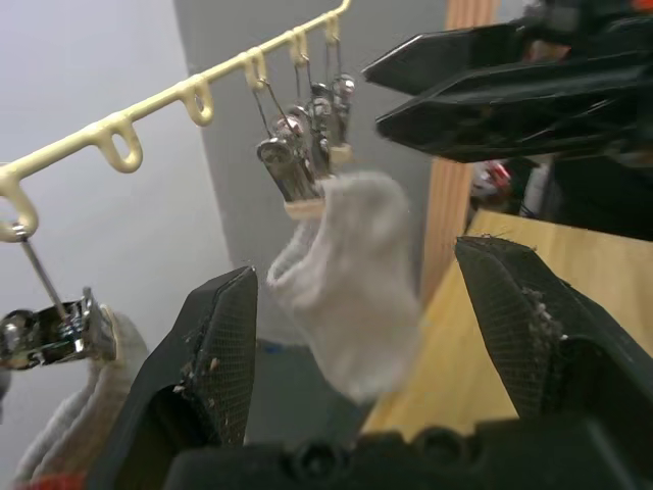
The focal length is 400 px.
Prompt: How much greater is the camera distance to the point at (453,57) than to the point at (429,93)?
1: 2.5 centimeters
2: 5.3 centimeters
Response: 2

Prompt: If I'm looking through this camera, how far away is the point at (615,126)?
1: 10.9 centimeters
2: 6.4 centimeters
Response: 1

Prompt: What distance is there between the point at (195,334) and the point at (429,93)?
1: 4.7 centimeters
2: 19.6 centimeters
3: 9.6 centimeters
4: 2.3 centimeters
Response: 3

Prompt: I'd like the distance from the camera to the point at (195,334).
1: 15.6 centimeters
2: 7.2 centimeters
Response: 2

Prompt: Need to know if the point at (614,298) is further from the camera than the point at (531,31).
1: Yes
2: No
Response: 1

Prompt: Camera-to-point at (422,389) range?
1: 50.0 centimeters
2: 31.9 centimeters
Response: 2

Prompt: Not the pixel distance, the real one: how far is the point at (531,31) from the point at (422,389)?
1: 3.2 centimeters
2: 6.4 centimeters
3: 25.6 centimeters
4: 12.8 centimeters
Response: 3

Prompt: Distance, the point at (453,57) to the point at (615,126)?
1: 8.6 centimeters
2: 17.0 centimeters
Response: 1

